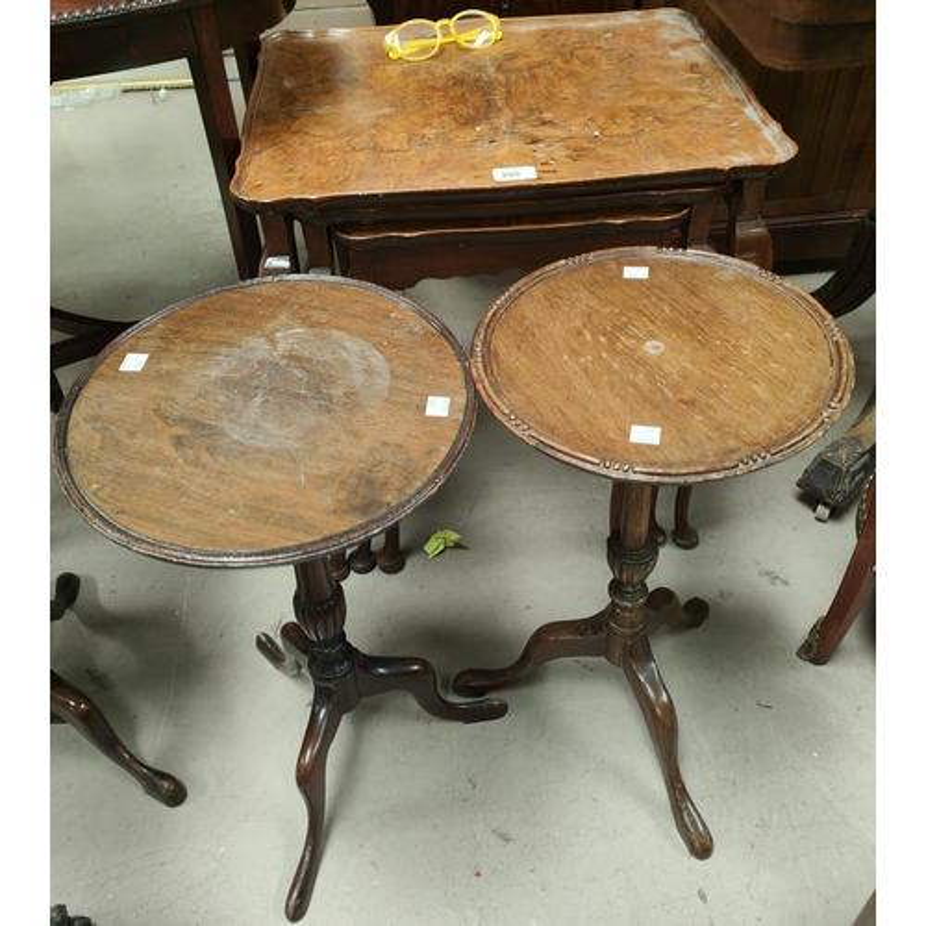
Tell me if the table leg at (625, 647) would slide into a 0.4 feet opening without touching the sides.
A. No
B. Yes
Answer: A
From this vantage point, how far off is the rectangular table top at (499, 115)?
A. 3 feet
B. 5 feet
C. 14 feet
D. 8 feet
Answer: B
Depth of the yellow eyeglasses at (434, 36) from the viewer?
A. 9 feet
B. 18 feet
C. 5 feet
D. 34 feet
Answer: C
Estimate the distance between the camera and the table leg at (625, 647).
A. 3 feet
B. 10 feet
C. 4 feet
D. 6 feet
Answer: C
How much does the rectangular table top at (499, 115) measure along its longest side (feet)?
Answer: 2 feet
